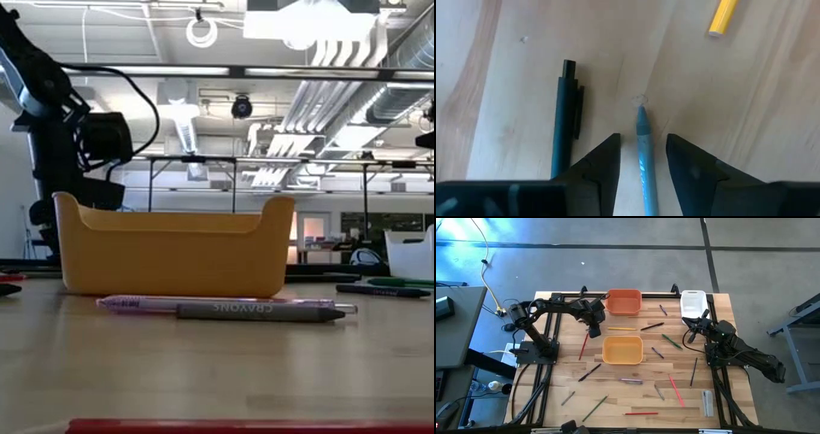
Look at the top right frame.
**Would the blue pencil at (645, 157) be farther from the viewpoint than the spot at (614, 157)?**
Yes

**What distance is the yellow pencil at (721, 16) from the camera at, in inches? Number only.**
3.5

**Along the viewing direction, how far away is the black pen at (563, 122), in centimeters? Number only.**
9.9

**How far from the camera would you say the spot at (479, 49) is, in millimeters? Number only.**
100

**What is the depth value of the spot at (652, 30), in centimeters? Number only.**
9.4

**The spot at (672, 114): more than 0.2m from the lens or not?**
No

